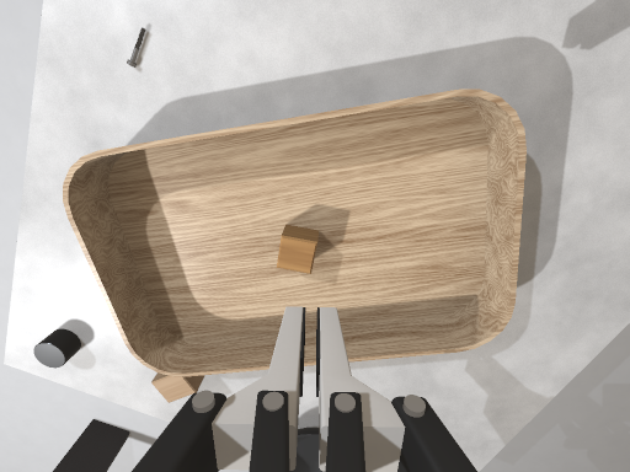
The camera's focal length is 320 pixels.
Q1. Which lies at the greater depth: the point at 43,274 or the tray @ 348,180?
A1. the point at 43,274

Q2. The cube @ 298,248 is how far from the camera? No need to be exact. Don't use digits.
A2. twenty-four centimetres

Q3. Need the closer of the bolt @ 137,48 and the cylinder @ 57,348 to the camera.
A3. the bolt

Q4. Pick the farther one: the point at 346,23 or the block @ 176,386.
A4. the block @ 176,386

